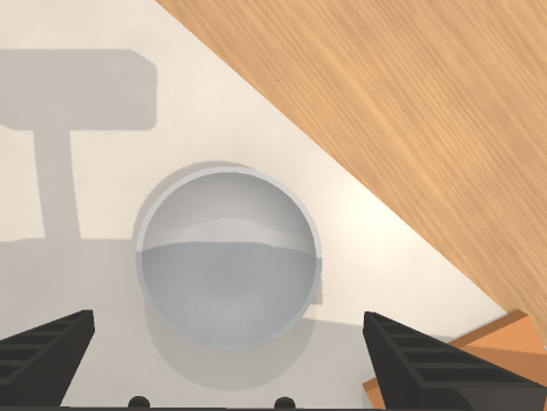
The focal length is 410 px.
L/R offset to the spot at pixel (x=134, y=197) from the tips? Left by 5.8 centimetres
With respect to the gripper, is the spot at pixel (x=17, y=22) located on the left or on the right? Left
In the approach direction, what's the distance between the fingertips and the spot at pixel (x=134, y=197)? 8.3 centimetres
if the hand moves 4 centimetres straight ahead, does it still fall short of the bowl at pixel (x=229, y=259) Yes
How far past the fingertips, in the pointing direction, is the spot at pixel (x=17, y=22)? 10.3 centimetres
